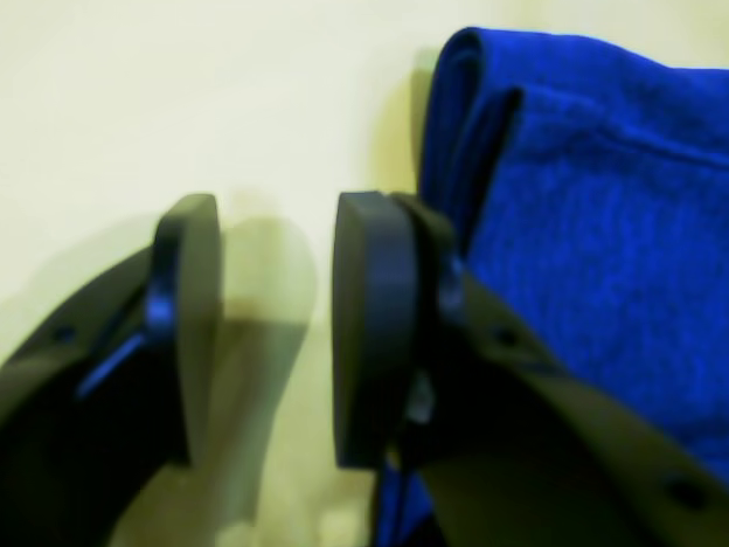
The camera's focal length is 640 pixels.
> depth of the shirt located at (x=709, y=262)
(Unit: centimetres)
approximately 15.5cm
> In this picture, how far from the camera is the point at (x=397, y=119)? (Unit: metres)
approximately 0.134m
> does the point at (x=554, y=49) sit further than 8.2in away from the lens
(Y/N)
N
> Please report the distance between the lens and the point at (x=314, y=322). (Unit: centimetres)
approximately 13.3cm
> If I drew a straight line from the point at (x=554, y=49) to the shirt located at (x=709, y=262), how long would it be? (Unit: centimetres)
approximately 6.5cm
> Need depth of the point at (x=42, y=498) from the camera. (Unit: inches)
approximately 2.7in
